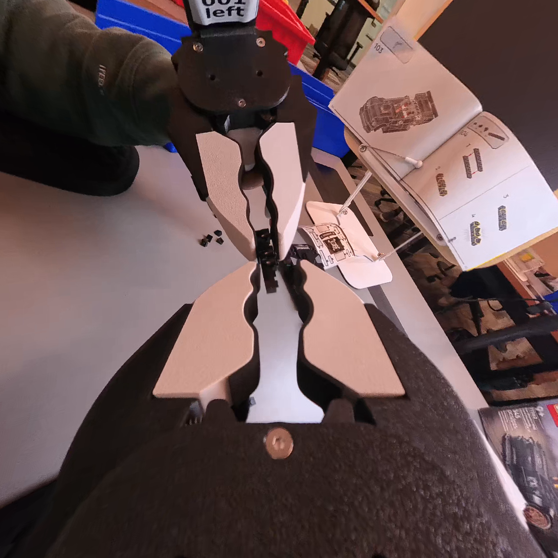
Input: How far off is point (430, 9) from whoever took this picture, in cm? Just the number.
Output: 359.2
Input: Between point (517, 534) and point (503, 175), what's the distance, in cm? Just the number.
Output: 40.7
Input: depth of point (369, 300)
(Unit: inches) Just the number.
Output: 18.0
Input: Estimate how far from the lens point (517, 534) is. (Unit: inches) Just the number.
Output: 1.6
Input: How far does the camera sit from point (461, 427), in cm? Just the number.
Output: 5.6
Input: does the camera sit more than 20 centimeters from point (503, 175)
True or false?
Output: True
